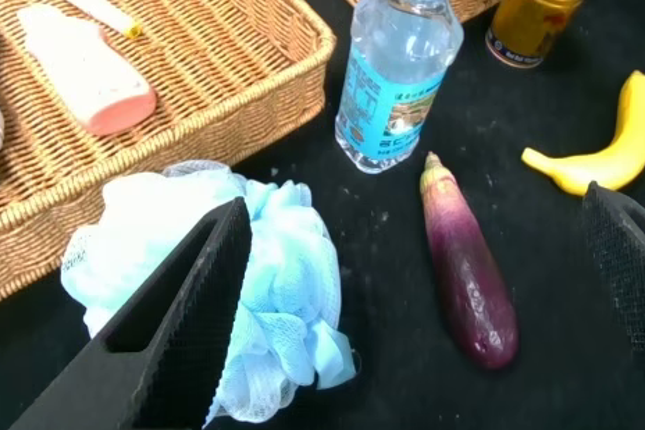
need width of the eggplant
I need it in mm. 40
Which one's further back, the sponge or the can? can
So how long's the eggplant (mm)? 164
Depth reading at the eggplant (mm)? 296
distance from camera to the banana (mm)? 397
